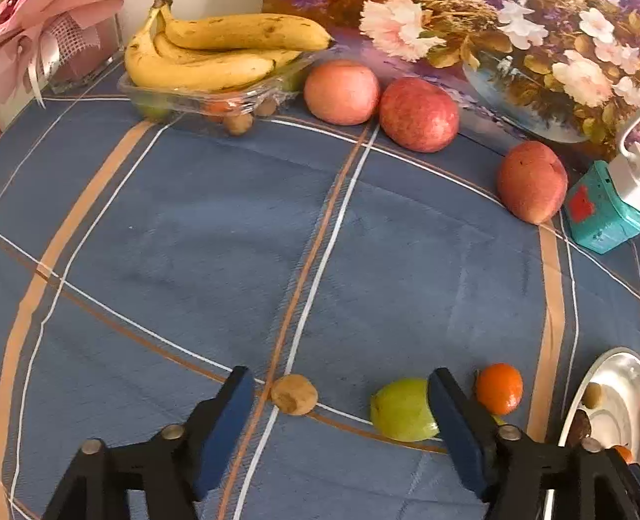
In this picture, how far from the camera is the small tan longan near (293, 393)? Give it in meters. Roughly 0.154 meters from the viewpoint.
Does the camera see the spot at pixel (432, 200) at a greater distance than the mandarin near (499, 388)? Yes.
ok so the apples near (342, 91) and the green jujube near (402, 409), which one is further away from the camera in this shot The farther one is the apples.
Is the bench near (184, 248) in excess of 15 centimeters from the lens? Yes.
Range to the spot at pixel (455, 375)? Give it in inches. Somewhere near 7.2 inches.
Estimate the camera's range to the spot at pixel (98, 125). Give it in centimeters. Its depth is about 26.4 centimeters.
